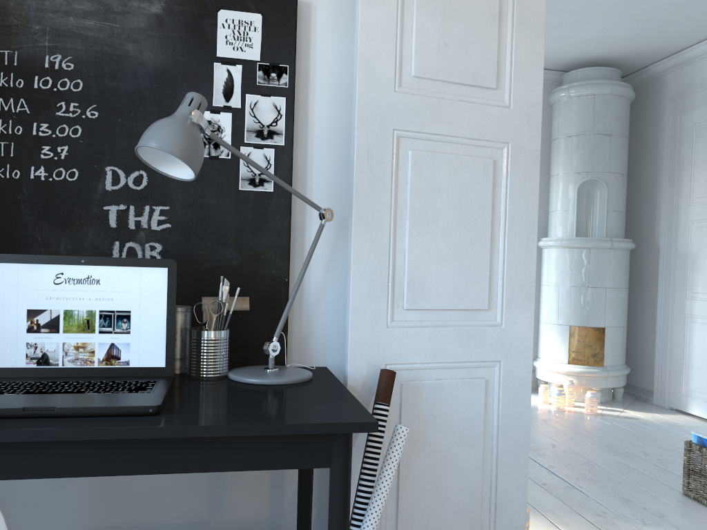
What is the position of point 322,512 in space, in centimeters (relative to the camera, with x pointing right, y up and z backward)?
(-10, -77, -201)

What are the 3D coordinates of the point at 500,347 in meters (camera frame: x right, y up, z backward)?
(0.49, -0.24, -2.02)

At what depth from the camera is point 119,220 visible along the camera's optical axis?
1801 mm

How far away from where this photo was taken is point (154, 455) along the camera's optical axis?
1197 mm

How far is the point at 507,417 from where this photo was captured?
204 centimetres

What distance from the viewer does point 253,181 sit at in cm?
188

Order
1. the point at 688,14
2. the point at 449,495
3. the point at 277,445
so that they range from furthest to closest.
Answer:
the point at 688,14 > the point at 449,495 > the point at 277,445

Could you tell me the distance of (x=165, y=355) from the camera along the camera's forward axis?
1522 mm

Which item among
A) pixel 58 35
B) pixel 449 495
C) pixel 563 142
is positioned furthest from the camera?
pixel 563 142

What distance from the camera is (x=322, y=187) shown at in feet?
6.50

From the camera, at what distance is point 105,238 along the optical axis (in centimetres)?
179

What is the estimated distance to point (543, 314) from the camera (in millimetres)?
5192

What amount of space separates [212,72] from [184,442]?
3.74 ft

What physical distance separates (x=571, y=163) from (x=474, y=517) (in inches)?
147

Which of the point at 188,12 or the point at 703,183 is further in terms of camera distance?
the point at 703,183

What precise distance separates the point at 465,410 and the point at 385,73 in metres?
1.09

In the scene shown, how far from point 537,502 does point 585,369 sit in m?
2.31

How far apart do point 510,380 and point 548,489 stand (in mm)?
1261

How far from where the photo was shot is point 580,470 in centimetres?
329

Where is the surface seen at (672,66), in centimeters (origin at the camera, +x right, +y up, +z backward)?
(257, 169, -493)

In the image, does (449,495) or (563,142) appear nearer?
(449,495)

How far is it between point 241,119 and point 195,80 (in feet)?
0.58
